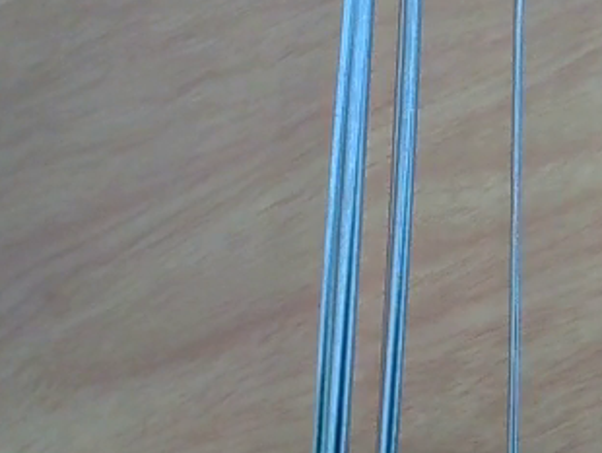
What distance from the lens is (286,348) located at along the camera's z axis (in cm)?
19.3

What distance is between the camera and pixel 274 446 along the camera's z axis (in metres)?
0.185

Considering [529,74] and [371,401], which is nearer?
[371,401]

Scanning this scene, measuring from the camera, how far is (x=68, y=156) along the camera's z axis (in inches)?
8.22

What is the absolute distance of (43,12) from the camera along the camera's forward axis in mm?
223

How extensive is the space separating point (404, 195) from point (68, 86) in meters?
0.098

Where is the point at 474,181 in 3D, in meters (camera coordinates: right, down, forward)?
(0.047, -0.012, 0.208)

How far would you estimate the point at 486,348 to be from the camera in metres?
0.194

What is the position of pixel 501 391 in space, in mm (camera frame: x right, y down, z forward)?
(51, 42, 191)

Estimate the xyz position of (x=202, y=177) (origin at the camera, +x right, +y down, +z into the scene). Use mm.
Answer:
(-26, -13, 208)

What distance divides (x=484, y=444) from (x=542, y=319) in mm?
36

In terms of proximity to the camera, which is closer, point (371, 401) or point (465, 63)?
point (371, 401)

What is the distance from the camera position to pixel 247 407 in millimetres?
188

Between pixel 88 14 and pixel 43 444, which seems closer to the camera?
pixel 43 444

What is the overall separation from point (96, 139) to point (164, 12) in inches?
1.67

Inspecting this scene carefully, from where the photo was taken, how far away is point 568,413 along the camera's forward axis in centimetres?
18.9

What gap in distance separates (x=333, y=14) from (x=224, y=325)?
3.73 inches

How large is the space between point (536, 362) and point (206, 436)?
86 mm

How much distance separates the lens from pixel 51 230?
0.202m

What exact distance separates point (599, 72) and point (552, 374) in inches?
3.45

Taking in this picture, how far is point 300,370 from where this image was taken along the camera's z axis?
0.192 m
